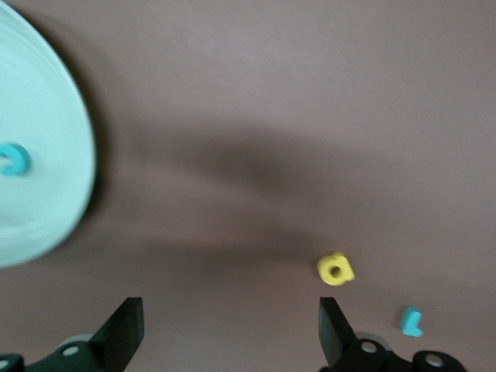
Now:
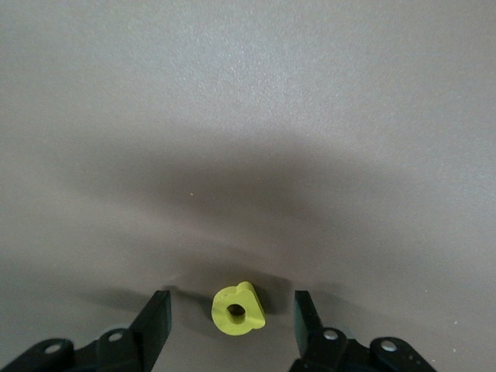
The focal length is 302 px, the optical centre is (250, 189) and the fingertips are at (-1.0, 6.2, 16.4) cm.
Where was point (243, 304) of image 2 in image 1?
[340, 266]
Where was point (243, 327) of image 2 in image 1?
[340, 280]
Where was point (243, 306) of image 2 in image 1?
[341, 268]
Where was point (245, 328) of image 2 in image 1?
[342, 281]
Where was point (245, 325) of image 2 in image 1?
[341, 279]
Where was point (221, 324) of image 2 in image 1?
[326, 279]
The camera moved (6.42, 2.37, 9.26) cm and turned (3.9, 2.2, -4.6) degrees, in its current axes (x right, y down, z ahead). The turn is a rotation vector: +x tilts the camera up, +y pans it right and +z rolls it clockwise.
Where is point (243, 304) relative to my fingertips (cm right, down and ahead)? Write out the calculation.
In image 1: (340, 266)
Lens distortion: small
Corrected for the turn = (340, 266) rotated by (-3.9, -2.2, 4.6) degrees = (322, 294)
Shift in x = 322 - 243 = 79 px
Pixels from centre = 322 - 250 = 72 px
Depth = (focal length · move right - pixels from centre · move ahead) / shift = (302 · 6.42 - 72 · 9.26) / 79 = (1938.84 - 666.72) / 79 = 1272.12 / 79 = 16.1 cm
Right of the camera = (x - centre x) · depth / focal length = (243 - 250) · 16.1 / 302 = -0.4 cm
Down from the camera = (y - centre y) · depth / focal length = (304 - 189) · 16.1 / 302 = 6.1 cm
Offset = (right, down, depth) - fingertips = (-0.4, 6.1, 16.1) - (-1.0, 6.2, 16.4) = (0.6, -0.1, -0.3) cm
If I closed now, would that point be between the fingertips? yes
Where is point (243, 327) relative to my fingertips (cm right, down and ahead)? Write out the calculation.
In image 1: (340, 280)
Lens distortion: small
Corrected for the turn = (340, 280) rotated by (-3.9, -2.2, 4.6) degrees = (321, 308)
Shift in x = 321 - 243 = 78 px
Pixels from centre = 321 - 250 = 71 px
Depth = (focal length · move right - pixels from centre · move ahead) / shift = (302 · 6.42 - 71 · 9.26) / 78 = (1938.84 - 657.46) / 78 = 1281.38 / 78 = 16.4 cm
Right of the camera = (x - centre x) · depth / focal length = (243 - 250) · 16.4 / 302 = -0.4 cm
Down from the camera = (y - centre y) · depth / focal length = (327 - 189) · 16.4 / 302 = 7.5 cm
Offset = (right, down, depth) - fingertips = (-0.4, 7.5, 16.4) - (-1.0, 6.2, 16.4) = (0.6, 1.3, 0.0) cm
If I closed now, would that point be between the fingertips? maybe
